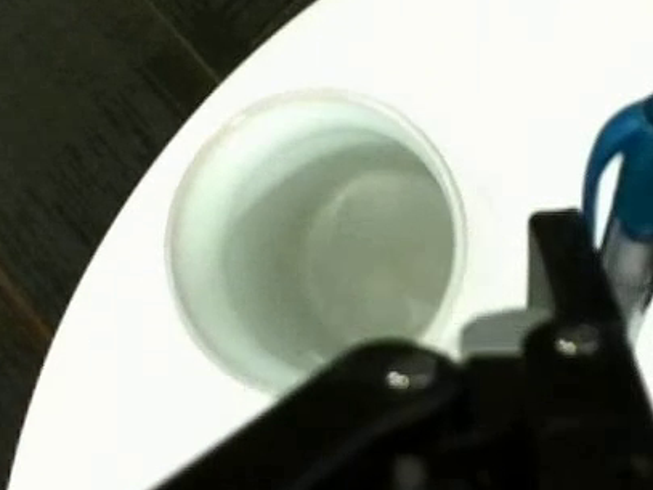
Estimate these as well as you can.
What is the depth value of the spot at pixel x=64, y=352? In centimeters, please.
48.2

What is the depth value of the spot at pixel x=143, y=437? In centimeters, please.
47.3

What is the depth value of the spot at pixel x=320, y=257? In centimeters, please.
44.2

